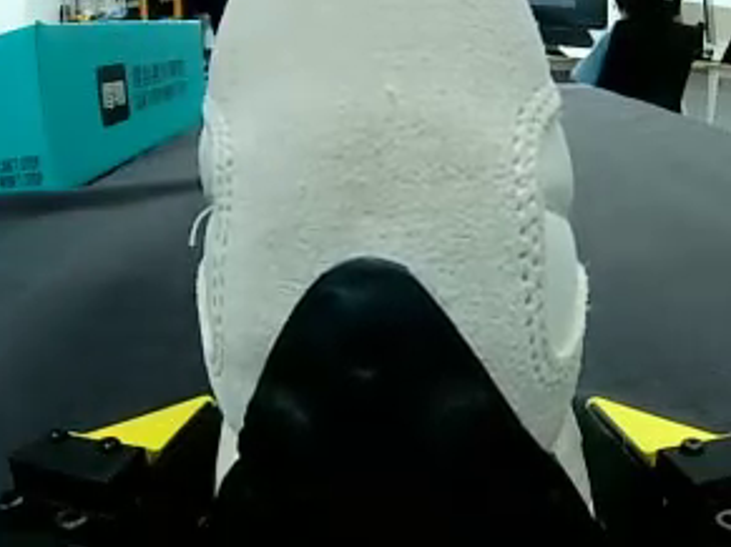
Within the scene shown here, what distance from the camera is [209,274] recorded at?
85 mm

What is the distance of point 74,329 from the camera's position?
0.20 m

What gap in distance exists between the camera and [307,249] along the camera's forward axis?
0.08 meters

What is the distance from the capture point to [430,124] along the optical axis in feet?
0.25

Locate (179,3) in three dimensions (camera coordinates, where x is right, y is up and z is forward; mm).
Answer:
(-957, 1310, 2284)

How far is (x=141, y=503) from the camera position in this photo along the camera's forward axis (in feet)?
0.24

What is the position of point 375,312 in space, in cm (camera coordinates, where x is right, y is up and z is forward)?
(0.1, -0.5, 7.2)

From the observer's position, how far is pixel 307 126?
0.255ft

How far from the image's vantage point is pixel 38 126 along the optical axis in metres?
0.35

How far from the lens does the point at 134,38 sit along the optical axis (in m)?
0.47

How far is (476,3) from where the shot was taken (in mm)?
76

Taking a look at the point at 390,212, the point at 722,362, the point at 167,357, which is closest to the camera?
the point at 390,212

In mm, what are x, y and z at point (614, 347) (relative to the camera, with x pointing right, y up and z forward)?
(83, -27, 165)

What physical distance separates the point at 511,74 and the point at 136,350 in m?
0.16

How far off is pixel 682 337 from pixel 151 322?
201mm

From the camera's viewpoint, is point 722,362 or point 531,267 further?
point 722,362

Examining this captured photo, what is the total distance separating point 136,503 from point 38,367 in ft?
0.43

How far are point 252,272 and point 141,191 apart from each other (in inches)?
13.05

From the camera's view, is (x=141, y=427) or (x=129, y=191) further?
(x=129, y=191)

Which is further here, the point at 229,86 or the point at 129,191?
the point at 129,191

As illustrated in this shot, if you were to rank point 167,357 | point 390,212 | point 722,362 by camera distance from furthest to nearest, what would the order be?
1. point 167,357
2. point 722,362
3. point 390,212

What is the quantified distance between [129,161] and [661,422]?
50.5 centimetres

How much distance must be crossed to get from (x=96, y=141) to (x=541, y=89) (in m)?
0.44
